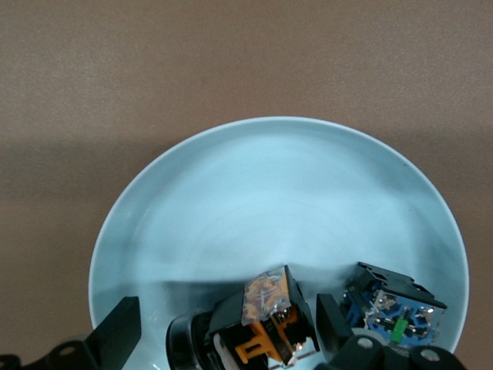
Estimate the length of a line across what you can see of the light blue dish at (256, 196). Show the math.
Physical span ≈ 16.8 cm
Edges: (94, 251), (457, 227)
Span in the image = √((457 − 94)² + (251 − 227)²) = 364 px
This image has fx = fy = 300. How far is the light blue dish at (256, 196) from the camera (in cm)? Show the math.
Distance from the camera = focal length × physical span ÷ span in the image = 300 × 16.8 ÷ 364 = 13.8 cm
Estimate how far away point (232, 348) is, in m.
0.13
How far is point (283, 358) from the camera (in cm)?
13.0
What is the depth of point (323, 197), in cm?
15.2
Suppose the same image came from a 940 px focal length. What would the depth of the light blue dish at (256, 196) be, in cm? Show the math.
Distance from the camera = focal length × physical span ÷ span in the image = 940 × 16.8 ÷ 364 = 43.4 cm
